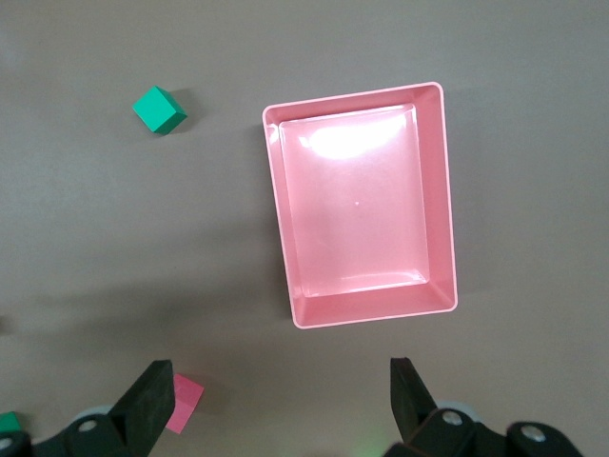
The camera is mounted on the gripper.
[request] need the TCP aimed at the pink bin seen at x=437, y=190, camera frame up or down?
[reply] Nudge it up.
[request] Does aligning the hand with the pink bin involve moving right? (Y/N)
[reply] Y
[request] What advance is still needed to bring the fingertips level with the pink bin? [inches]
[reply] That'd be 15.3 inches.
